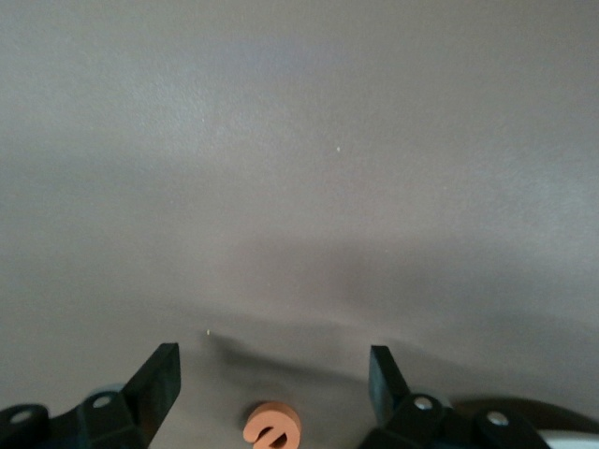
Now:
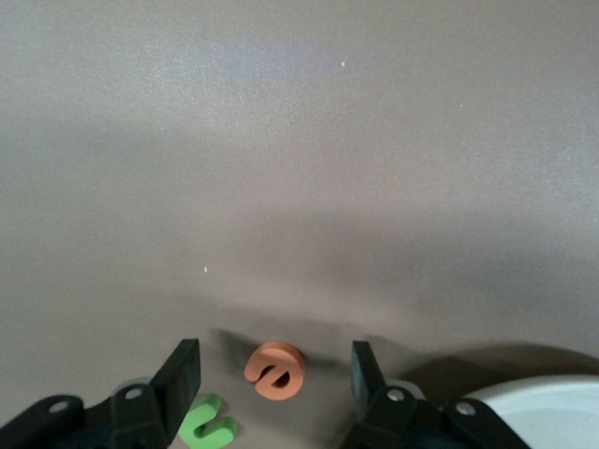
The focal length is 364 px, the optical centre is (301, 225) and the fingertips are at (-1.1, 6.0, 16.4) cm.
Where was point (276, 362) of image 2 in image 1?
[273, 424]
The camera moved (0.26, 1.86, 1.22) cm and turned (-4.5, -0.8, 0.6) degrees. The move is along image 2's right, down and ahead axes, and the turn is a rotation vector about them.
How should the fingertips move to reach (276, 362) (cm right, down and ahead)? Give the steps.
In image 1: (273, 424)
Lens distortion: small, but the point shifts too little to triangulate reliably
Depth by eye ≈ 16.3 cm
Right of the camera = (x − centre x) × depth / focal length = (276 − 301) × 16.3 / 364 = -1.1 cm
Down from the camera = (y − centre y) × depth / focal length = (362 − 225) × 16.3 / 364 = 6.1 cm
From the fingertips = (right, down, depth) − fingertips = (-1.1, 6.1, 16.3) − (-1.1, 6.0, 16.4) = (0.0, 0.1, -0.1) cm
Is that point where the fingertips would close? yes
